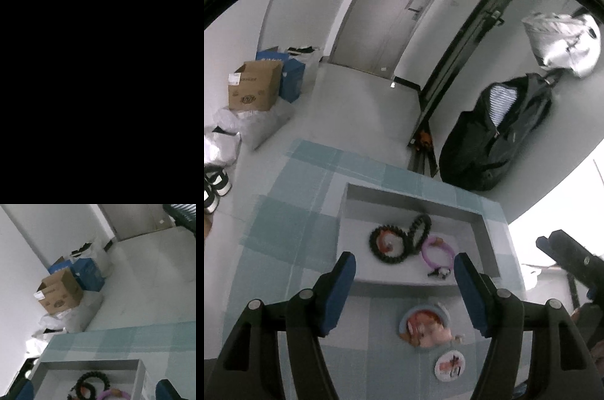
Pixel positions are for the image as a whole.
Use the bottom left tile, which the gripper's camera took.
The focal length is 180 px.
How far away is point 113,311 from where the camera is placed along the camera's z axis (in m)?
1.169

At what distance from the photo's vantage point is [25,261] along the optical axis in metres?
1.227

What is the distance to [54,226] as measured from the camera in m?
1.583

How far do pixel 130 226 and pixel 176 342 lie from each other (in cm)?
236.3

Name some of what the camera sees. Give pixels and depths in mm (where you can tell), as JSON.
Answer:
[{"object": "shallow grey tray", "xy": [143, 391], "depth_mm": 180}, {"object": "black beaded bracelet", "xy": [88, 391]}]

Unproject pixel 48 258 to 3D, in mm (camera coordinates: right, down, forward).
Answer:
(-424, -393, 1460)

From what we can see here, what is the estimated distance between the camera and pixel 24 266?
3.992 ft

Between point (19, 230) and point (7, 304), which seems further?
point (19, 230)

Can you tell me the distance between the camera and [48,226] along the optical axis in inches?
59.31

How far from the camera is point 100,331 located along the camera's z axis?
1.224ft

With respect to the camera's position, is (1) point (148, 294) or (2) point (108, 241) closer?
(1) point (148, 294)

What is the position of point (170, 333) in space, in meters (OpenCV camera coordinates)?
(0.123, 0.049, 0.277)

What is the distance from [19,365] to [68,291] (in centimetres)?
59.8

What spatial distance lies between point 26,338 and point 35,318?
0.169 metres

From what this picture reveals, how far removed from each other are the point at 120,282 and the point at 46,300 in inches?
24.60

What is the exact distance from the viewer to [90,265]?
1.419 m

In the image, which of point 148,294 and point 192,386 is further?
point 148,294

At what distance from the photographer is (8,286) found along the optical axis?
1091 mm
